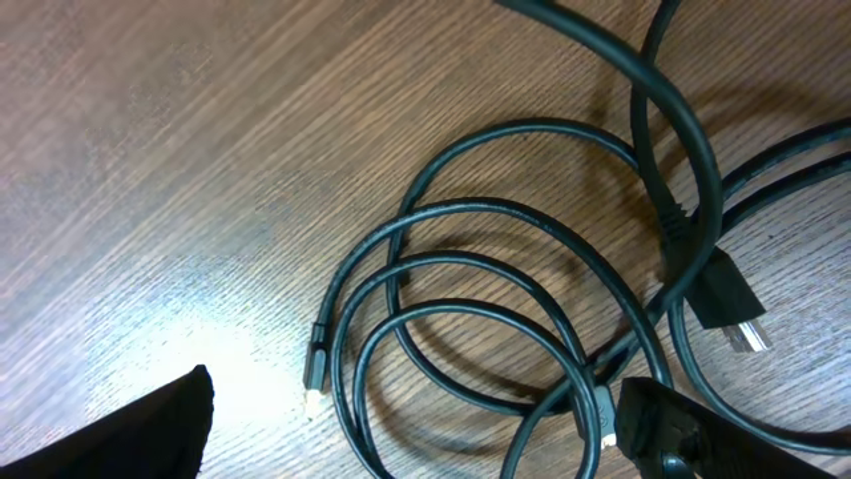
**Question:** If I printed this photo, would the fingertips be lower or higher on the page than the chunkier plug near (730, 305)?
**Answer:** lower

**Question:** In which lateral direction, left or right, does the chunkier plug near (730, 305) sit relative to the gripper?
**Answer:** right

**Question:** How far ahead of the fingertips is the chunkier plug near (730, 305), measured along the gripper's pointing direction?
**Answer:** 4.0 centimeters

